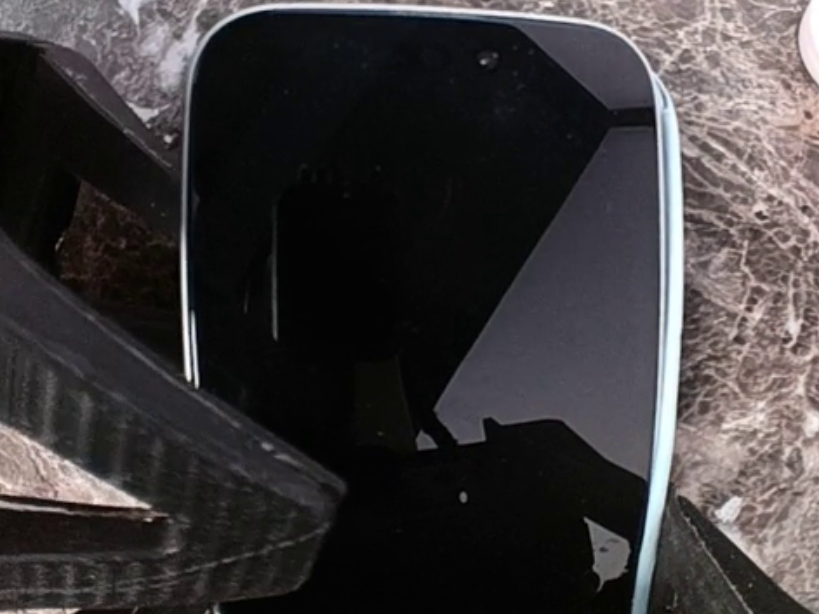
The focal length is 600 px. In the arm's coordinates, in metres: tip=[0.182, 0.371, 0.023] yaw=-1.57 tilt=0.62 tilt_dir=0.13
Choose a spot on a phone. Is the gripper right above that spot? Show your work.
Phone: at (419, 253)
Going straight down, the gripper lands at: (439, 537)
Offset right in the picture ~ -0.001 m
Offset up in the picture ~ 0.048 m
Picture right, in the arm's axes = (cos(yaw), sin(yaw)) = (cos(-1.57), sin(-1.57)) = (0.001, -1.000)
Picture up, in the arm's axes = (-sin(yaw), cos(yaw)) = (1.000, 0.001)
Move = offset right * picture right + offset up * picture up = -0.001 * (0.001, -1.000) + 0.048 * (1.000, 0.001) = (0.048, 0.001) m
Target = tip + move = (0.182, 0.371) + (0.048, 0.001) = (0.230, 0.372) m
Distance to move = sqrt(0.048**2 + 0.001**2) = 0.048 m
Lined up (within 0.02 m)? 0.048 >= 0.02, so no
